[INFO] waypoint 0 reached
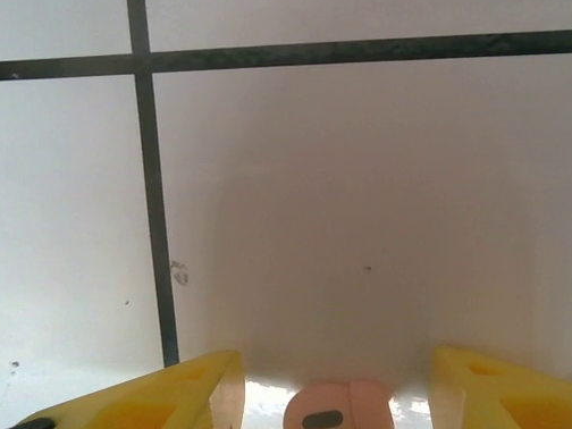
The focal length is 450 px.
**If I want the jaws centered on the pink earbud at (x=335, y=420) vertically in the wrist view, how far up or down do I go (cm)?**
Moving 0.3 cm down aligns it.

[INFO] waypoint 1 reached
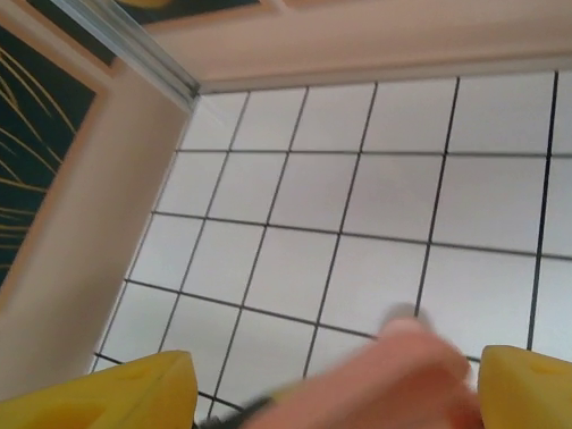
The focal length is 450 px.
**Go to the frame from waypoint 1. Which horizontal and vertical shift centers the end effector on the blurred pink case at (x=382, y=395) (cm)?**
1.0 cm right and 0.5 cm down, then it's aligned.

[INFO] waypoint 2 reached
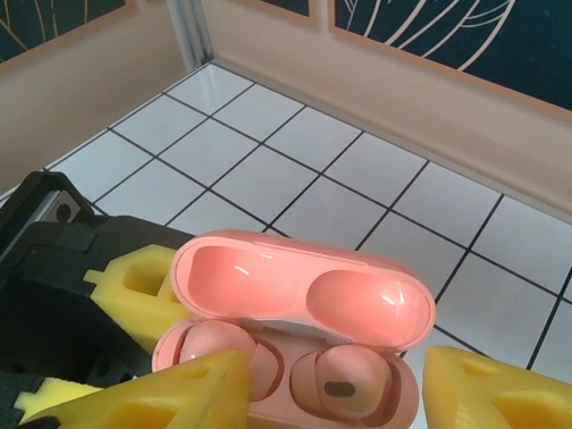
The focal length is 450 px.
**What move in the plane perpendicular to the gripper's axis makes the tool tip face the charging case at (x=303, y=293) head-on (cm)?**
Slide 0.7 cm left and 0.9 cm up.

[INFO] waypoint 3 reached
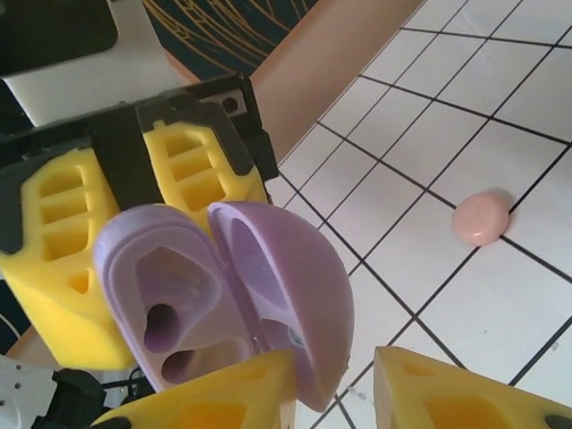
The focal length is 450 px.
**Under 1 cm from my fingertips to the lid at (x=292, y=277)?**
no

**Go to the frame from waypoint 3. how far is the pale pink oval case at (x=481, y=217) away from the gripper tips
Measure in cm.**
Approximately 31.5 cm.

